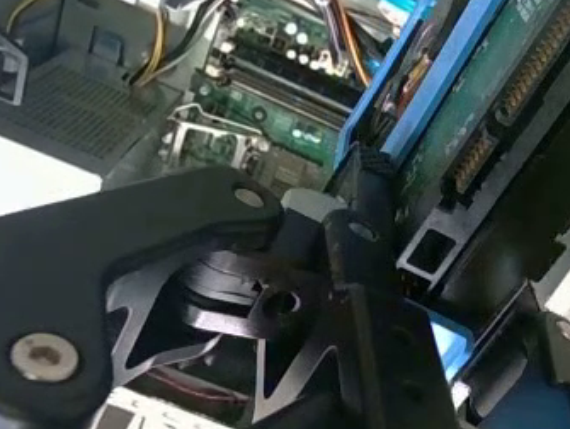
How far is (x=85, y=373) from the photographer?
7.0cm

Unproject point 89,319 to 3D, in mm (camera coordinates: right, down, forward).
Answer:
(-21, 11, 76)

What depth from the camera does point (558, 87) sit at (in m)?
0.110

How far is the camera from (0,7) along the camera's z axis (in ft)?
1.355

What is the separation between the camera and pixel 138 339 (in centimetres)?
10.4

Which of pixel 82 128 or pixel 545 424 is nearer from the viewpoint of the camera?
pixel 545 424

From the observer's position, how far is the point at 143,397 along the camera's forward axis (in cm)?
45.6

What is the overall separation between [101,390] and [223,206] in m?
0.042

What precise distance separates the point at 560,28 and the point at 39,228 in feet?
0.276

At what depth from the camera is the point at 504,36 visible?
0.126 meters

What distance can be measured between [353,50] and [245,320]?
33.8 cm

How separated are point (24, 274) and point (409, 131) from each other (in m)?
0.095

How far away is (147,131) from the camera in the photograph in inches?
18.26

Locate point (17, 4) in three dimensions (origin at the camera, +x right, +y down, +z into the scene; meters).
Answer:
(-0.158, -0.125, 0.436)

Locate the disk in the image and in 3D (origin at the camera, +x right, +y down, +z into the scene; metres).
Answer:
(523,70), at (0.041, -0.025, 0.113)

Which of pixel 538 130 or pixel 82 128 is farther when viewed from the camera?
pixel 82 128

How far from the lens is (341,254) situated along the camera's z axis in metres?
0.108

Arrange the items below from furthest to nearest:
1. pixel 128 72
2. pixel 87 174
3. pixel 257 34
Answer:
1. pixel 128 72
2. pixel 257 34
3. pixel 87 174
